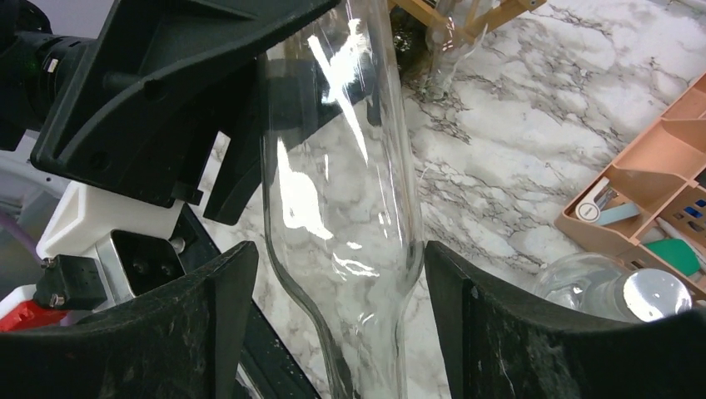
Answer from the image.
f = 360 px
What is the depth value of the organiser at pixel column 655, row 174?
(a) 36.5 centimetres
(b) 16.9 centimetres
(a) 36.5 centimetres
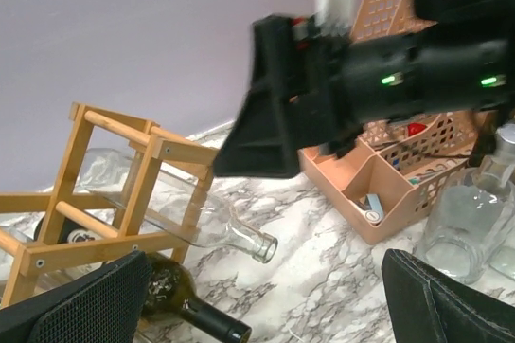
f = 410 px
What is the depth value of the rack at pixel column 43, row 256?
(a) 14.8 centimetres
(b) 31.7 centimetres
(b) 31.7 centimetres
